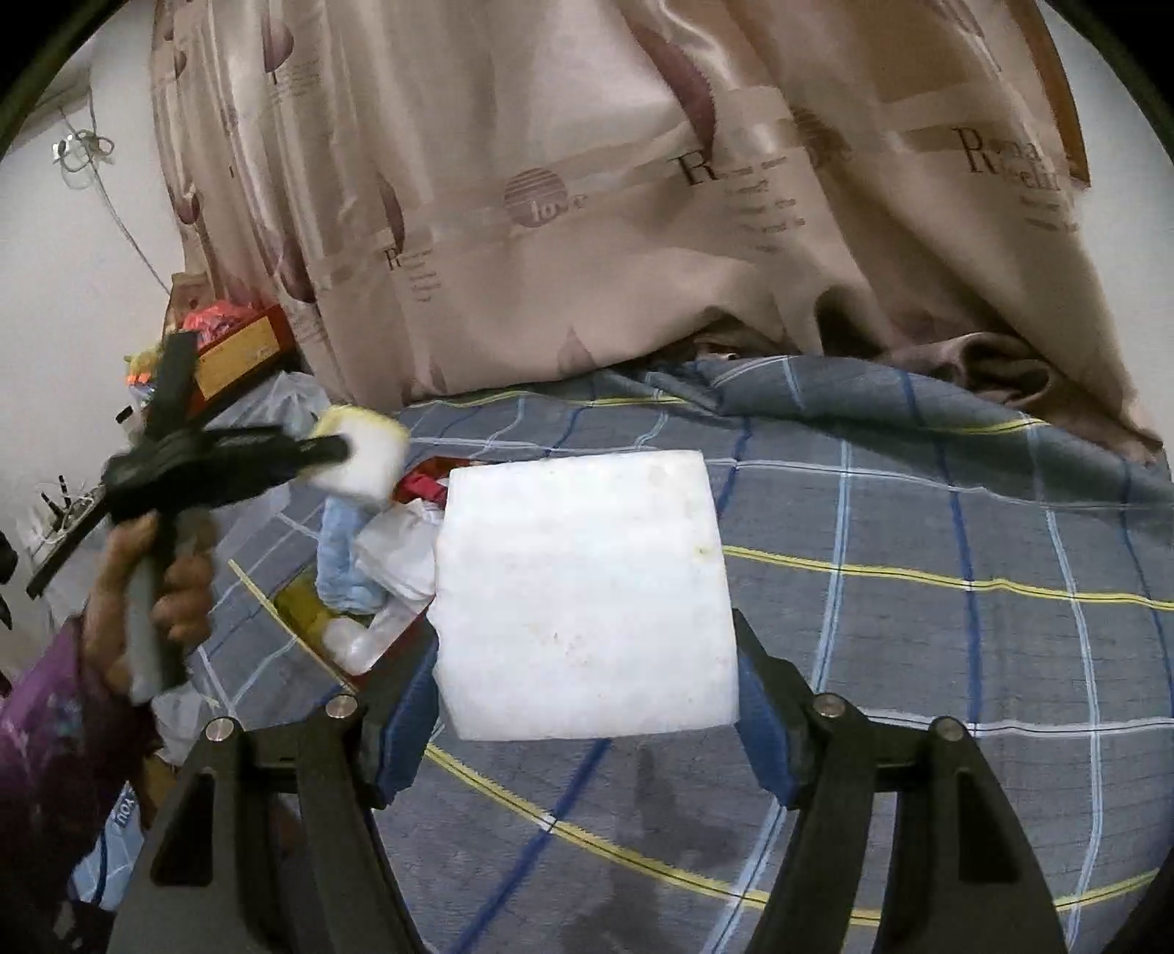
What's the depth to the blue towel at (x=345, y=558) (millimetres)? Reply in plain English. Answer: From the viewpoint of this photo, the blue towel at (x=345, y=558) is 350 millimetres away.
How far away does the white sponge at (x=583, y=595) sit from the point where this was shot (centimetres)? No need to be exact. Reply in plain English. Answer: From the lens, the white sponge at (x=583, y=595) is about 10 centimetres away.
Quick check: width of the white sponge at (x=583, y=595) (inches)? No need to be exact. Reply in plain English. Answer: From the image, the width of the white sponge at (x=583, y=595) is estimated at 3 inches.
